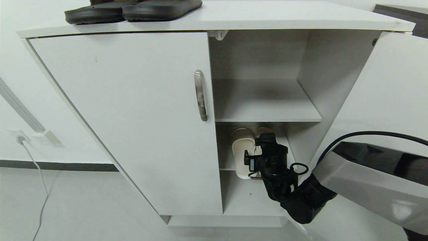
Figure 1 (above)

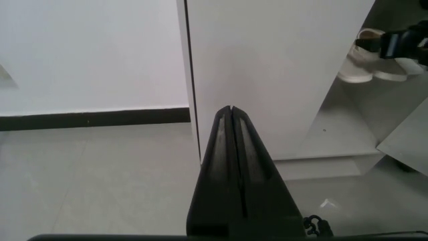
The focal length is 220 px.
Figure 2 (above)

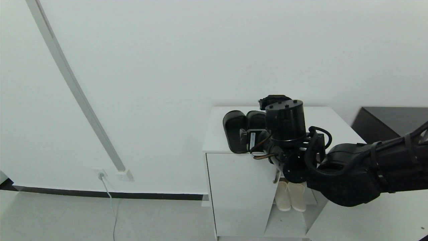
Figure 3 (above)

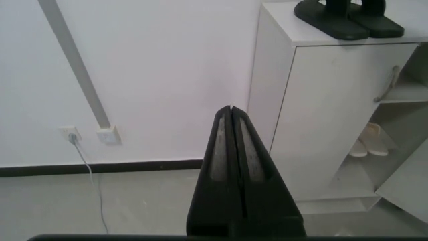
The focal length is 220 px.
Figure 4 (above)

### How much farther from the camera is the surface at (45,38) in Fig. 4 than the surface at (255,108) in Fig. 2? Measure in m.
0.208

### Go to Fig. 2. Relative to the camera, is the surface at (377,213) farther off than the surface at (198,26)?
Yes.

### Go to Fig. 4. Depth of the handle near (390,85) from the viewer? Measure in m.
0.426

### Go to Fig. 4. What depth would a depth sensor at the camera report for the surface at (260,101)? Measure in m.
0.594

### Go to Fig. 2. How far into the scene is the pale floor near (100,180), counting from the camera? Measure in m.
0.596

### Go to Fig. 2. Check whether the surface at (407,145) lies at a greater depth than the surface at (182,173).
No.

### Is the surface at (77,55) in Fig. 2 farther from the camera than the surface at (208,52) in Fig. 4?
No.

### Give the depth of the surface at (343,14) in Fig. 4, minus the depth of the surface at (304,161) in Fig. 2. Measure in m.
-0.215

